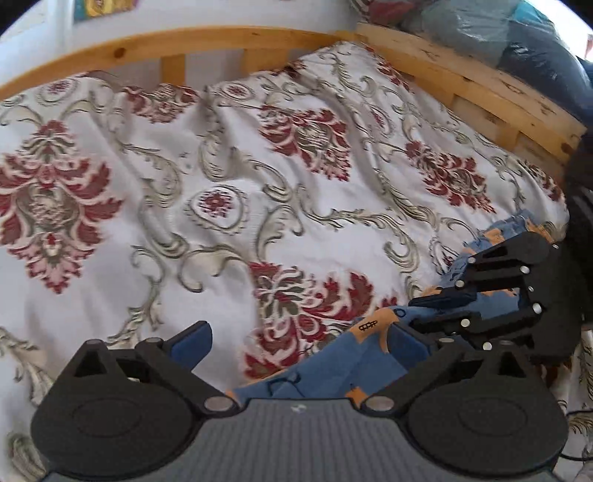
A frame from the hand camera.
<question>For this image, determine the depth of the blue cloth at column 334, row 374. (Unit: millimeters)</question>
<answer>Estimated at 179 millimeters.</answer>
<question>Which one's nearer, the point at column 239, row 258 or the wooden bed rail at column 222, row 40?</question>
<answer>The point at column 239, row 258 is nearer the lens.</answer>
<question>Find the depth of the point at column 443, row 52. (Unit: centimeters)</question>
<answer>48.8 centimeters or so.</answer>
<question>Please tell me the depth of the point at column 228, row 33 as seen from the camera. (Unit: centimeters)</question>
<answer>It's about 40.8 centimeters away.</answer>
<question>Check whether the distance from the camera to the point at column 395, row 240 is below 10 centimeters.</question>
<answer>No.</answer>
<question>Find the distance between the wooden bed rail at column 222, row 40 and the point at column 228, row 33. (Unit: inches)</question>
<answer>Approximately 0.9 inches.</answer>
